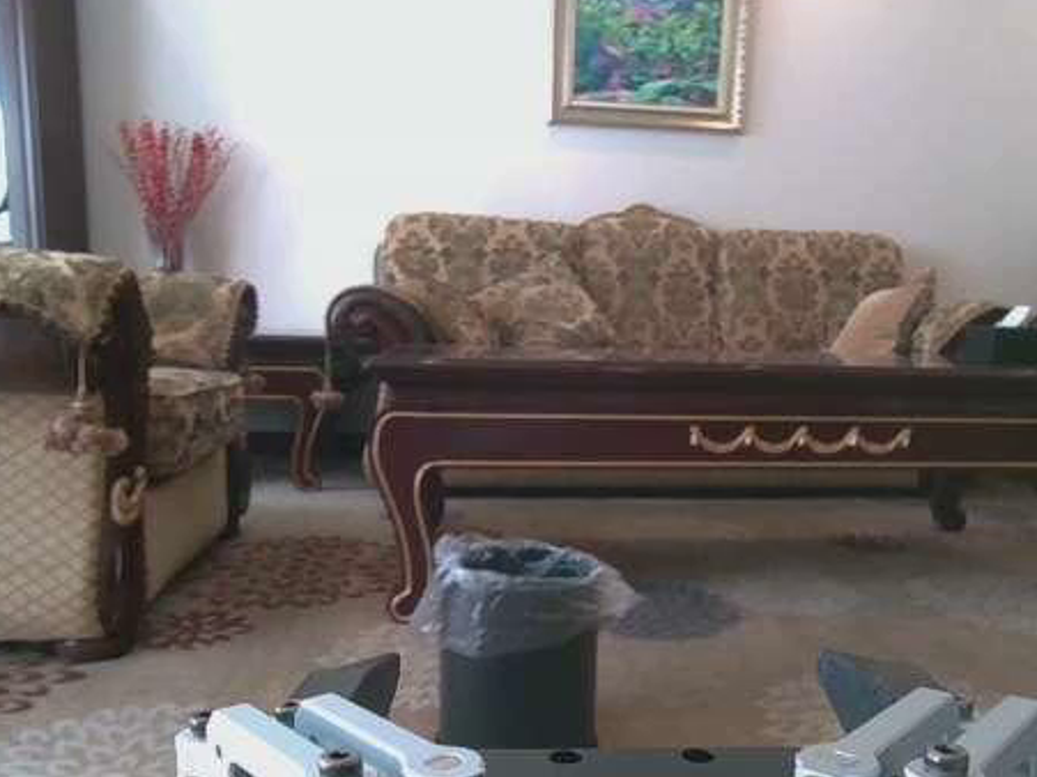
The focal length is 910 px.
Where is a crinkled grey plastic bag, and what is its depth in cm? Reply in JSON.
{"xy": [502, 594], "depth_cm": 110.0}
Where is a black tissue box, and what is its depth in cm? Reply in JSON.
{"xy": [992, 345], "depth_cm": 197.5}
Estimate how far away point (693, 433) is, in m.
1.742
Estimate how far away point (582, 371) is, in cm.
166.3
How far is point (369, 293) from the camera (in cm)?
274.5
